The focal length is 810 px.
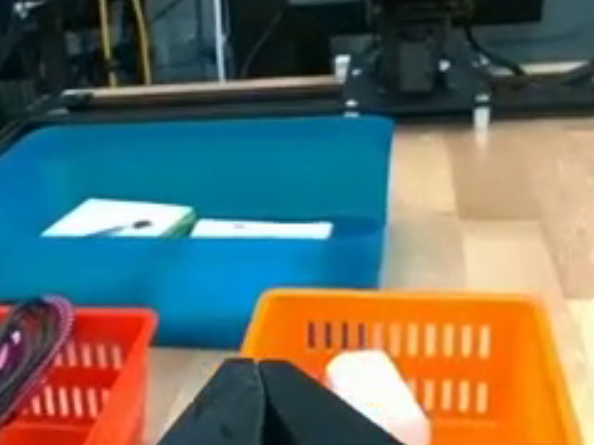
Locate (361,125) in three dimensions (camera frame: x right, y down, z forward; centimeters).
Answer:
(3.8, -6.1, 53.2)

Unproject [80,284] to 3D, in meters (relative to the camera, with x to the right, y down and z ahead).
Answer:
(-0.112, 0.032, 0.402)

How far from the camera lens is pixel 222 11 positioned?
104.9 centimetres

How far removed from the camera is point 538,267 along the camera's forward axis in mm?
485

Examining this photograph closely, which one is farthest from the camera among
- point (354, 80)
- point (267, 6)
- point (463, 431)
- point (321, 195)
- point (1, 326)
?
point (267, 6)

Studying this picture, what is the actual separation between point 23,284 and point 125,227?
0.116m

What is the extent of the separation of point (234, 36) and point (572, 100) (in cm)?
48.6

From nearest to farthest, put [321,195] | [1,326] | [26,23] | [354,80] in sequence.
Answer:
[1,326], [321,195], [354,80], [26,23]

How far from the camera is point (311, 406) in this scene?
9.0 cm

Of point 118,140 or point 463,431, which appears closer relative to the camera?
point 463,431

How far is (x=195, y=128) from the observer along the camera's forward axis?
548 mm

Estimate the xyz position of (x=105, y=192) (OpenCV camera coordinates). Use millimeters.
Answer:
(-140, -22, 573)

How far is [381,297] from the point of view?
1.128ft

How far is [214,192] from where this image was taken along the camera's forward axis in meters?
0.562

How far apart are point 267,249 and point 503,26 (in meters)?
0.725

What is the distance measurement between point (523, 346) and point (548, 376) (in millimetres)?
42

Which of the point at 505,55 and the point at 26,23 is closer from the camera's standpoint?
the point at 505,55

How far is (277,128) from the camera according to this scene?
21.28 inches

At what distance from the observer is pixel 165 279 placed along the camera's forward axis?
1.294ft

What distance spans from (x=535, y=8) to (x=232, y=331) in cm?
74.2

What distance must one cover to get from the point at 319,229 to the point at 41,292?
197 mm

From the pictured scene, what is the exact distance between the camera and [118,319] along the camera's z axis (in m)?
0.339
